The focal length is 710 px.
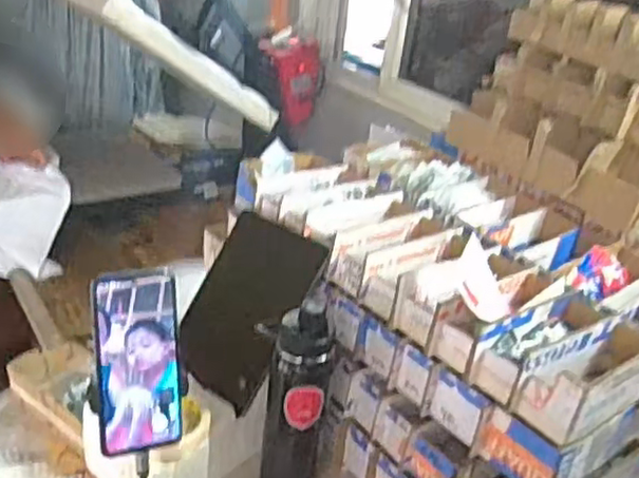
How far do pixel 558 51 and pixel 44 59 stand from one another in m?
1.703

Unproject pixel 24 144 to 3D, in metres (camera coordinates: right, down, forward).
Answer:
(-0.700, -0.226, 1.674)

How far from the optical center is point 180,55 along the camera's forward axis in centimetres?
148.5

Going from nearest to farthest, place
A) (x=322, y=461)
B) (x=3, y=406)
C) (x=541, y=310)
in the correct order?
(x=541, y=310) < (x=322, y=461) < (x=3, y=406)

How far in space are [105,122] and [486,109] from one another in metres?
1.588

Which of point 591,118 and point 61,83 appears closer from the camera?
point 591,118

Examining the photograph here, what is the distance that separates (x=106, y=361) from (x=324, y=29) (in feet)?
5.030

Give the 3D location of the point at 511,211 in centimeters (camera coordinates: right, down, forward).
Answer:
(30.6, -4.4, 112.9)

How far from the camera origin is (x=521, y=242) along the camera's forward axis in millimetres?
1071

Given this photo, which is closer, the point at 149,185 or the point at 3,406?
the point at 3,406

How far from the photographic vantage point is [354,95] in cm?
181.1

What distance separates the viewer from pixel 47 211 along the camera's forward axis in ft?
4.861

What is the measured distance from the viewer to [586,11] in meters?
1.106

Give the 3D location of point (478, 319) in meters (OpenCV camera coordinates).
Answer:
(0.178, 0.090, 0.791)

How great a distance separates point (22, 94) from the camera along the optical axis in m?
2.221

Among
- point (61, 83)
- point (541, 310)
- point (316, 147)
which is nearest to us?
point (541, 310)

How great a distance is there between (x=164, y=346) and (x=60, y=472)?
0.397 meters

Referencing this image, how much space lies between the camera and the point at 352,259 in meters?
0.942

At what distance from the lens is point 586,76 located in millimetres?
1116

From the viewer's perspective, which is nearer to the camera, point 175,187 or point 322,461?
point 322,461

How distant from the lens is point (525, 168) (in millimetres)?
1135

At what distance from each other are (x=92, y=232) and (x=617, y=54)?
3.547ft

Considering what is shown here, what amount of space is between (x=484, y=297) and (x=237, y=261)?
1.231 feet
